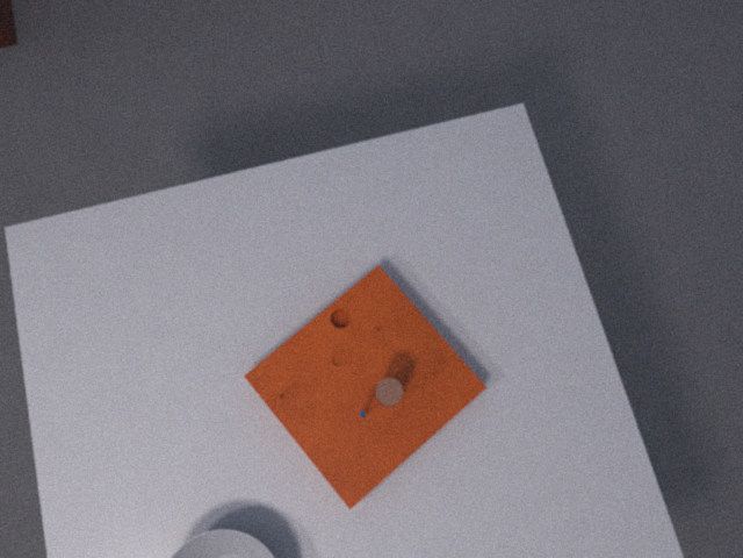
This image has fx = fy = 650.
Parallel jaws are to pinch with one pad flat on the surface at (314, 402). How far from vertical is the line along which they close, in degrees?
0°

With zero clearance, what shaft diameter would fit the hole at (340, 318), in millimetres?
25 mm

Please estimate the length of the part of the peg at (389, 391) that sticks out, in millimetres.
65 mm

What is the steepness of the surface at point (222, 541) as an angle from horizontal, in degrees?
58°

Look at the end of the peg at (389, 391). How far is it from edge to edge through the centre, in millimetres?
30 mm

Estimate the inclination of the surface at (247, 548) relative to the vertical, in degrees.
33°

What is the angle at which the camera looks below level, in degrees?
76°

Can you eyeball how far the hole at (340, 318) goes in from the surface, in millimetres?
13 mm

